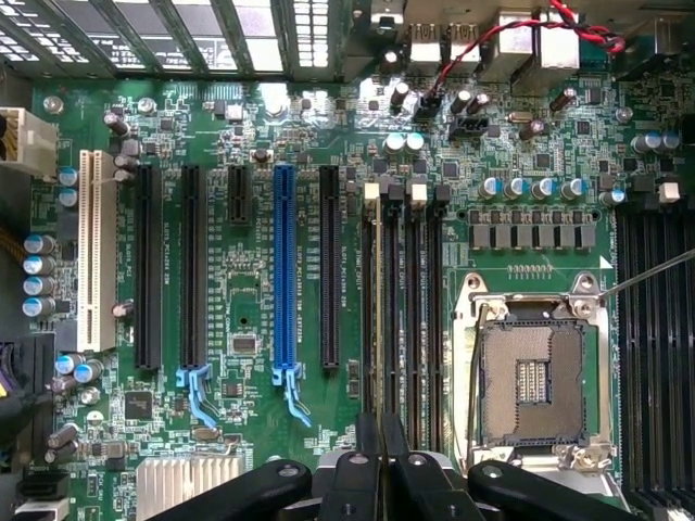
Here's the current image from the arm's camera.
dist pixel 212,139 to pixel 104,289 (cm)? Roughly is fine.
8cm.
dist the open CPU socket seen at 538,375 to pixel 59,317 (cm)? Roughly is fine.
22cm.
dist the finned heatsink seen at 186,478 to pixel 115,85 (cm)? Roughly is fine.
18cm.
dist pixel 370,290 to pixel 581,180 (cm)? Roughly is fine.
11cm.
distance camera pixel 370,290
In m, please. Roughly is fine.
0.20m.
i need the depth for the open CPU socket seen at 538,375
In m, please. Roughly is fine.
0.20m.
